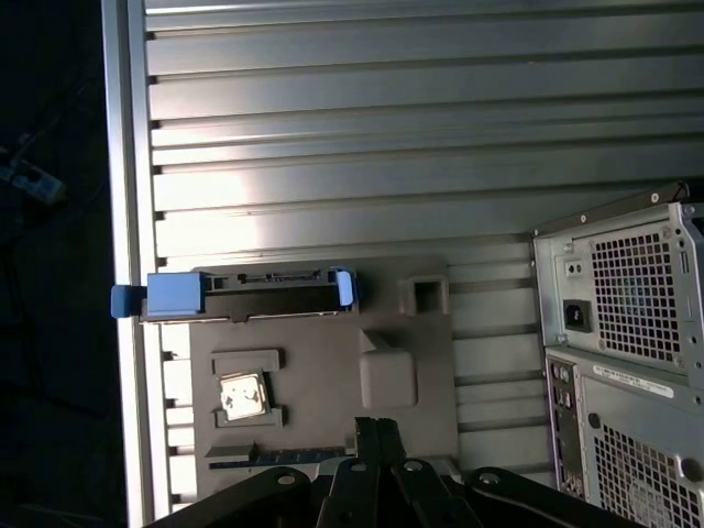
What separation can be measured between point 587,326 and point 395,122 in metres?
0.226

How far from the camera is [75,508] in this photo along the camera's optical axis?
1137 millimetres

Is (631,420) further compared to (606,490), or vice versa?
(606,490)

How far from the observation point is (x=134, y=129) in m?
0.372

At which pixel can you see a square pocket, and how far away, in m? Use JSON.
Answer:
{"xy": [421, 296], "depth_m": 0.355}

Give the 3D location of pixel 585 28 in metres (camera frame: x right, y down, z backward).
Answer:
(0.210, -0.218, -0.387)

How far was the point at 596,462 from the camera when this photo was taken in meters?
0.300

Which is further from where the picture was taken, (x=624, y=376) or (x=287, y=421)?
(x=287, y=421)

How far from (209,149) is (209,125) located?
0.021 meters

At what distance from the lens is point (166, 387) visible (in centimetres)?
36.4

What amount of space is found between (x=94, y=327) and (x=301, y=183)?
102.4 cm

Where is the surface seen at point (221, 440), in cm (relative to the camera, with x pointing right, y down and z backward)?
(-10.7, 14.0, -35.4)

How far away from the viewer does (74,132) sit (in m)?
1.167

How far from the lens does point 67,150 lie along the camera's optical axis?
116.4cm

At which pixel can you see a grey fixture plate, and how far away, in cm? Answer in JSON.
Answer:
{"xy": [330, 362], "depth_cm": 36.2}

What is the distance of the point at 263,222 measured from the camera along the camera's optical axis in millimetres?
372

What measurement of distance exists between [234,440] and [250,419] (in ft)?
0.078

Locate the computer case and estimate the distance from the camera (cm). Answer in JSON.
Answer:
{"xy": [627, 331], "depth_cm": 27.8}

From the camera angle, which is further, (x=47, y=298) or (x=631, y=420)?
(x=47, y=298)

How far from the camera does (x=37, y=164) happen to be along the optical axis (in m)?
1.158

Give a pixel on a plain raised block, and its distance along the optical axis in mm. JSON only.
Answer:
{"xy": [386, 374], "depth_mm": 225}

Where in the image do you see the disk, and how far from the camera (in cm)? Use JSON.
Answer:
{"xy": [264, 296], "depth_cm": 21.6}
